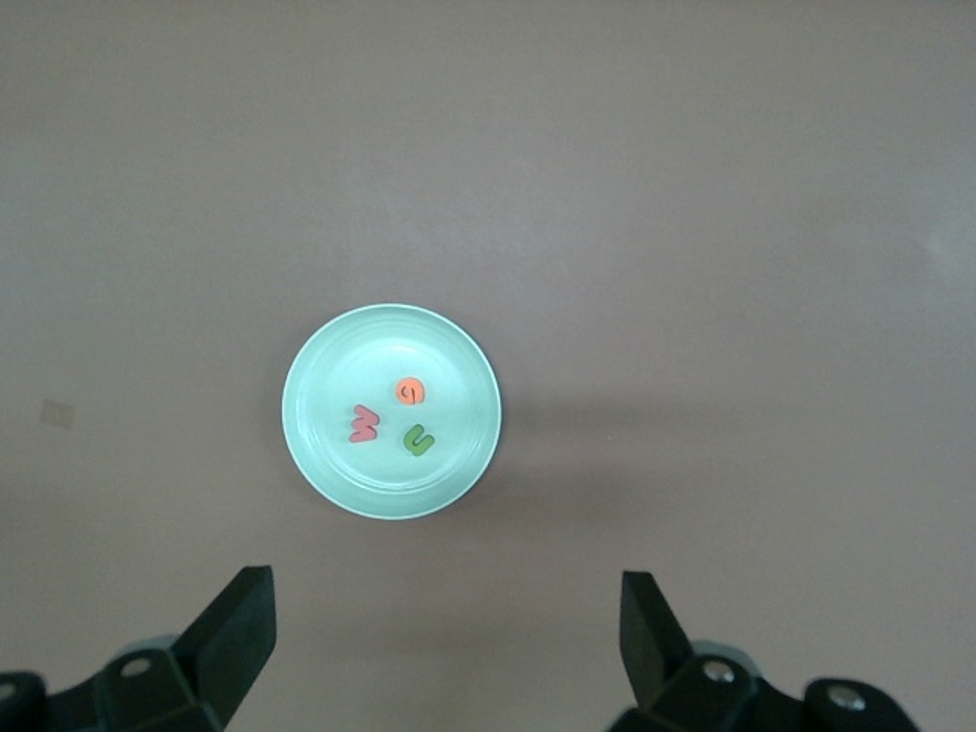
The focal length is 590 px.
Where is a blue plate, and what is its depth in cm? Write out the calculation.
Position in the image: (391, 403)
Edges: (282, 411), (500, 411)
Size in the image = 500 - 282 = 218 px
Physical size ~ 19.9 cm
Depth = focal length * physical size / size in the image = 590 * 19.9 / 218 = 53.9 cm
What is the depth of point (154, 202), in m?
0.539
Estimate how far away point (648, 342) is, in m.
0.552
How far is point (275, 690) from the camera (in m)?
0.585
